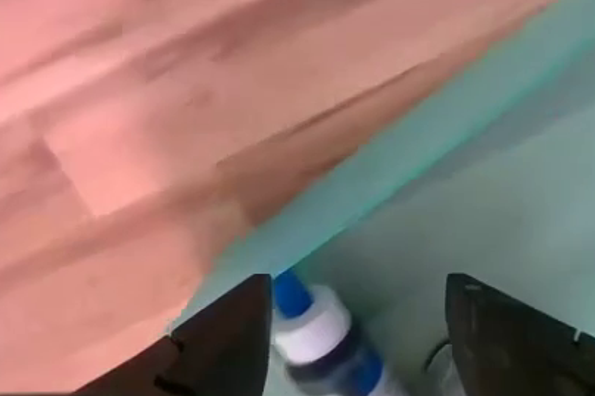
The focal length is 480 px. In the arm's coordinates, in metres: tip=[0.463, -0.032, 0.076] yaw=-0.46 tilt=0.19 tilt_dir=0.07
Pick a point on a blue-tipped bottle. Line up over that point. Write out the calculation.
Blue-tipped bottle: at (351, 387)
Going straight down, the gripper lands at: (311, 205)
Offset right in the picture ≈ 0.011 m
Offset up in the picture ≈ -0.062 m
Picture right, in the arm's axes = (cos(yaw), sin(yaw)) = (cos(-0.46), sin(-0.46)) = (0.896, -0.444)
Picture up, in the arm's axes = (-sin(yaw), cos(yaw)) = (0.444, 0.896)
Move = offset right · picture right + offset up · picture up = 0.011 · (0.896, -0.444) + (-0.062) · (0.444, 0.896) = (-0.018, -0.060) m
New position = tip + move = (0.463, -0.032) + (-0.018, -0.060) = (0.445, -0.092) m
Length of the move = √((-0.018)² + (-0.060)²) = 0.063 m
Already lined up (within 0.02 m)? 0.063 ≥ 0.02, so no
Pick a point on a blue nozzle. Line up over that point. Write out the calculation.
Blue nozzle: at (292, 296)
Going straight down, the gripper lands at: (311, 205)
Offset right in the picture ≈ -0.009 m
Offset up in the picture ≈ -0.028 m
Picture right, in the arm's axes = (cos(yaw), sin(yaw)) = (cos(-0.46), sin(-0.46)) = (0.896, -0.444)
Picture up, in the arm's axes = (-sin(yaw), cos(yaw)) = (0.444, 0.896)
Move = offset right · picture right + offset up · picture up = -0.009 · (0.896, -0.444) + (-0.028) · (0.444, 0.896) = (-0.020, -0.021) m
New position = tip + move = (0.463, -0.032) + (-0.020, -0.021) = (0.443, -0.053) m
Length of the move = √((-0.020)² + (-0.021)²) = 0.029 m
Already lined up (within 0.02 m)? 0.029 ≥ 0.02, so no
